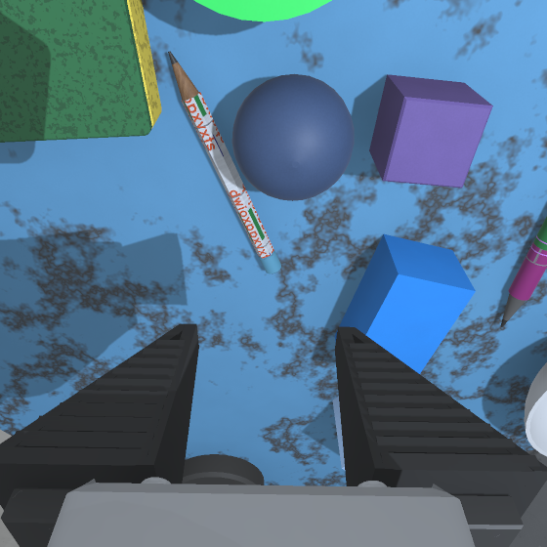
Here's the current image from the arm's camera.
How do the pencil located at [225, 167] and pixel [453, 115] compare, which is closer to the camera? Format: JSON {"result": "pixel [453, 115]"}
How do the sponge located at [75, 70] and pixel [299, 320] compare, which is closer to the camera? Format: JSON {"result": "sponge located at [75, 70]"}
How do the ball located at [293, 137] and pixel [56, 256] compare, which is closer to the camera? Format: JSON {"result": "ball located at [293, 137]"}
